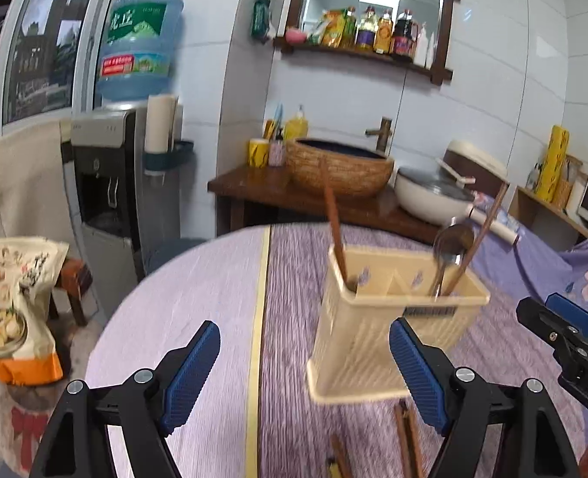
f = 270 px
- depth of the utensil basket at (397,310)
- 0.175 metres
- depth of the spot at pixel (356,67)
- 0.954 metres
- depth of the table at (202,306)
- 0.346 metres
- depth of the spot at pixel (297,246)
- 0.514 metres
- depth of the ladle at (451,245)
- 0.219 metres
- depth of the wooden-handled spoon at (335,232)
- 0.212 metres
